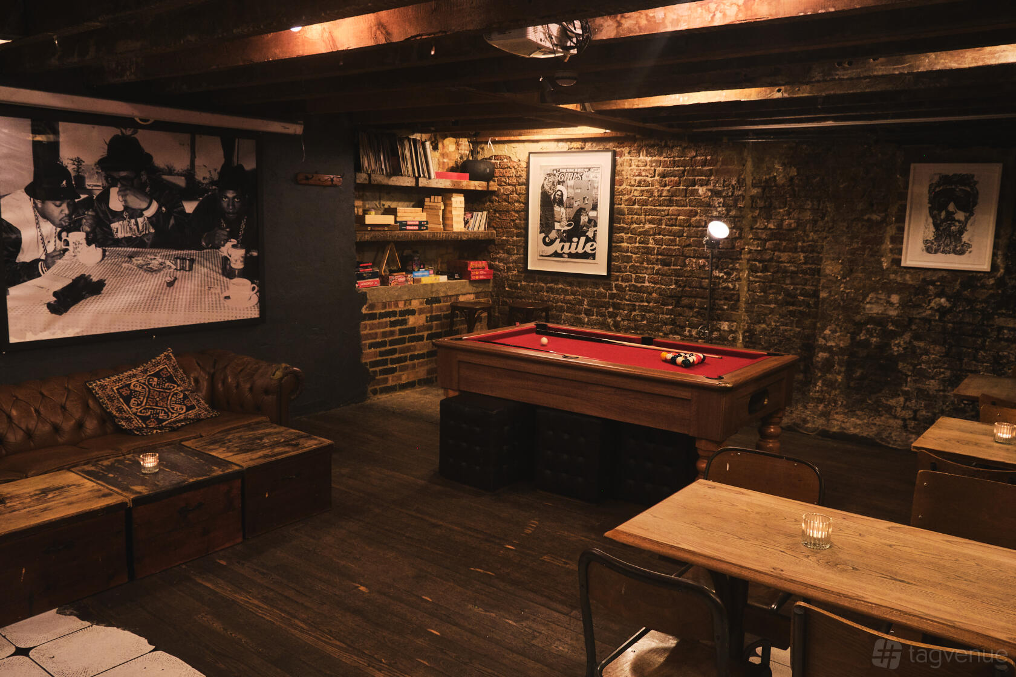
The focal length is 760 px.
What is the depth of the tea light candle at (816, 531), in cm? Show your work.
Edge pixels: (816, 513), (816, 549)
Actual size ≈ 9.4 cm
Apparent size = 549 - 513 = 36 px
Distance from the camera = focal length · actual size / apparent size = 760 · 9.4 / 36 = 198.4 cm
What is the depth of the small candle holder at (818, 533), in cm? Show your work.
Edge pixels: (816, 513), (816, 549)
Actual size ≈ 9.4 cm
Apparent size = 549 - 513 = 36 px
Distance from the camera = focal length · actual size / apparent size = 760 · 9.4 / 36 = 198.4 cm
